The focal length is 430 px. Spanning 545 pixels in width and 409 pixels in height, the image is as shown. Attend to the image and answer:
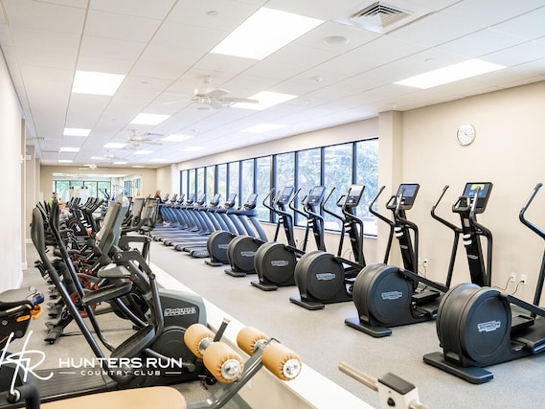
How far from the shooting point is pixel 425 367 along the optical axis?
3.52 m

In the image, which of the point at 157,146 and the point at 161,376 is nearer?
the point at 161,376

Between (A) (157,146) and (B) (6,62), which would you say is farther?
(A) (157,146)

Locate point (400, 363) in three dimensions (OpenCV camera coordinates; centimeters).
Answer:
(107, 132, 358)

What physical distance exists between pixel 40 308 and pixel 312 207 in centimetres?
517

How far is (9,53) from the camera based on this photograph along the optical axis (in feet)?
14.5

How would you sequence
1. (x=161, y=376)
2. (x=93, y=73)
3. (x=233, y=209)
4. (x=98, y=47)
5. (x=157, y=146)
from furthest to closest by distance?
1. (x=157, y=146)
2. (x=233, y=209)
3. (x=93, y=73)
4. (x=98, y=47)
5. (x=161, y=376)

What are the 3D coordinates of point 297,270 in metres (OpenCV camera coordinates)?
(0.31, 0.82, 5.31)

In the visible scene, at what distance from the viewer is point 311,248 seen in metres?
9.42

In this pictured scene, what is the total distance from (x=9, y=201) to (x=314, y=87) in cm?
416

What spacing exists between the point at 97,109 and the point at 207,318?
530 centimetres

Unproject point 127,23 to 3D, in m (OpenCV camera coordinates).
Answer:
(-1.27, -1.59, 3.70)

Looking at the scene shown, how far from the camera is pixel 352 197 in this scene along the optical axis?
19.6 feet

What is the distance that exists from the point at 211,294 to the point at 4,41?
3755 millimetres

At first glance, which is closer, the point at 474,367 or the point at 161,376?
the point at 161,376

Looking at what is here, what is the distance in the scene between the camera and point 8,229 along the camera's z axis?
4.97 m

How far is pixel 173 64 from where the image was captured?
16.0 feet

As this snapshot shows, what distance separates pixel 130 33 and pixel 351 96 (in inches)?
138

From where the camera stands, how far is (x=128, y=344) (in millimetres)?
2796

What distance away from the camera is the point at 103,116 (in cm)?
789

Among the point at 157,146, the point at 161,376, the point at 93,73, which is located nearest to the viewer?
the point at 161,376

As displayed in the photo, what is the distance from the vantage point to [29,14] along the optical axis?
3.50m

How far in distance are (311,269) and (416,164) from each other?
10.0ft
